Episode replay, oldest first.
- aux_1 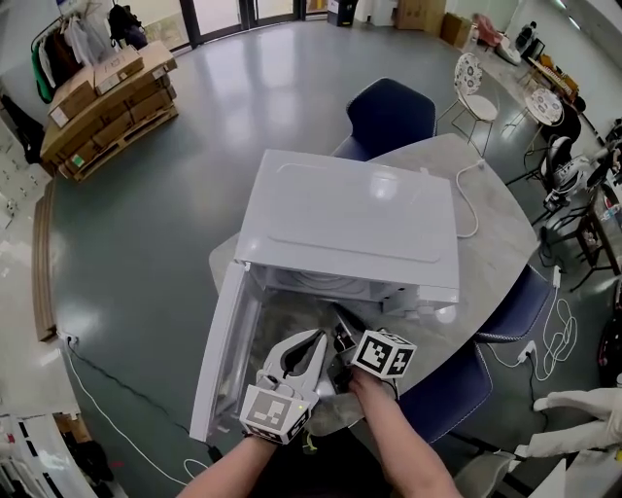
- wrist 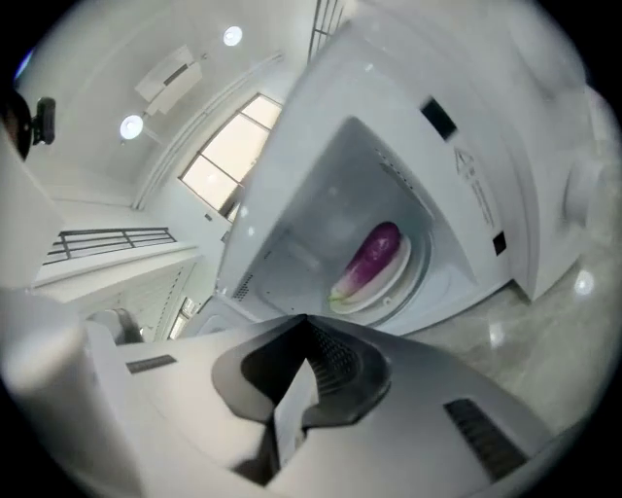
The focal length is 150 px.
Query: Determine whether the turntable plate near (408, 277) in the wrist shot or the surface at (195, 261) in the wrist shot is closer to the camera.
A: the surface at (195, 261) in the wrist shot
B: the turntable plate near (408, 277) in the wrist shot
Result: B
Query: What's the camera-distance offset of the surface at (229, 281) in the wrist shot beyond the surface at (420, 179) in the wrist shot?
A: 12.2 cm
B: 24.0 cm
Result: A
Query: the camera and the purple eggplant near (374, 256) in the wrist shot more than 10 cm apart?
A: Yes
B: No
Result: A
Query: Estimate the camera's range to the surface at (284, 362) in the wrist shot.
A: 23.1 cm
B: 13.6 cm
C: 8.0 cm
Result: C
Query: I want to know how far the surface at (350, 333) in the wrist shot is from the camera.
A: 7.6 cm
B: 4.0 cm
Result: A
